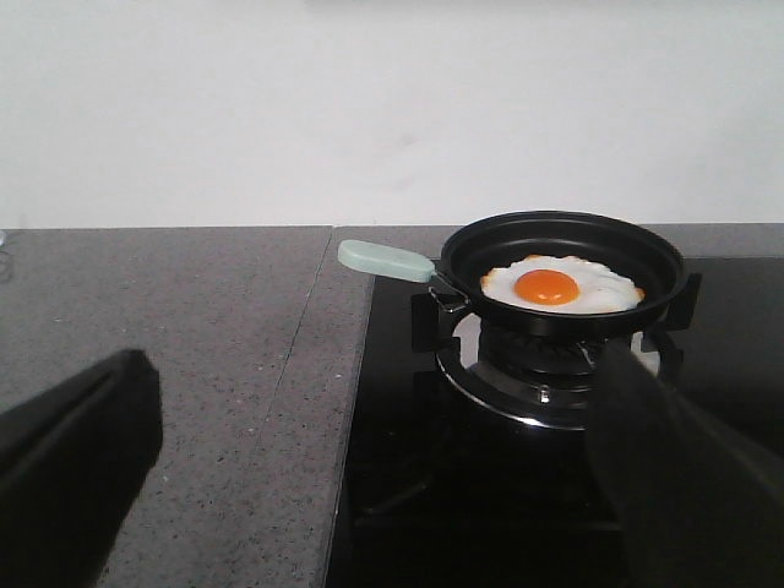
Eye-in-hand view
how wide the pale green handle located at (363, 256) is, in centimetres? 2.0 centimetres, roughly.
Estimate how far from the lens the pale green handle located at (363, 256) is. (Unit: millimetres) About 377 millimetres from the camera.
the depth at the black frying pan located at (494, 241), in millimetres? The depth is 493 millimetres.
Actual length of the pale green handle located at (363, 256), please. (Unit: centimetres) It's about 6.4 centimetres long.
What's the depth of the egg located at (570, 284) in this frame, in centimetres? Roughly 41.5 centimetres from the viewpoint.
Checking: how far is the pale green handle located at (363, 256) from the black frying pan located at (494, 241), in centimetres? Just about 15.5 centimetres.
